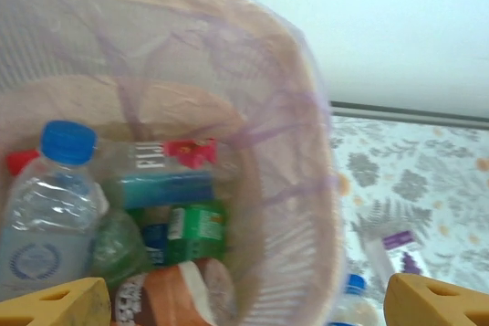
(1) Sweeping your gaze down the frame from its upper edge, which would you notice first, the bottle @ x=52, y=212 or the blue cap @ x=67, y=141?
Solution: The blue cap
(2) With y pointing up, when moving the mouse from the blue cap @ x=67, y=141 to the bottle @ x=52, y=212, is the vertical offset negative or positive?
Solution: Negative
